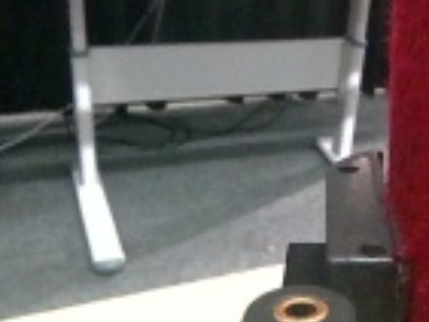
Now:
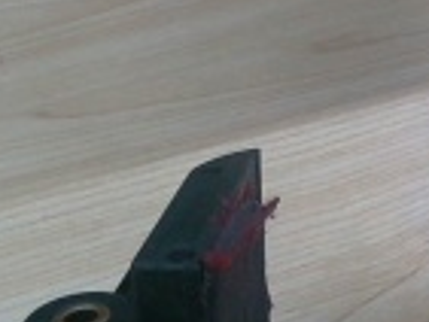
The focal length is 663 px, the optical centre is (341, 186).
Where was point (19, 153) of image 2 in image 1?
out of view
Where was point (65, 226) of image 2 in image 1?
out of view
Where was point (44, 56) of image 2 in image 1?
out of view
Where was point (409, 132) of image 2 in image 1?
out of view
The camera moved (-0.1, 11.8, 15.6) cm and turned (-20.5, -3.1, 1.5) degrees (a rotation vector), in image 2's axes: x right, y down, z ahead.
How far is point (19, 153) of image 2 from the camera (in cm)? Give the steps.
In image 1: out of view, so can't triangulate
Estimated depth ~ 18.8 cm
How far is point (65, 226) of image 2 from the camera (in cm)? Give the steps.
In image 1: out of view, so can't triangulate
Estimated depth ~ 17.2 cm
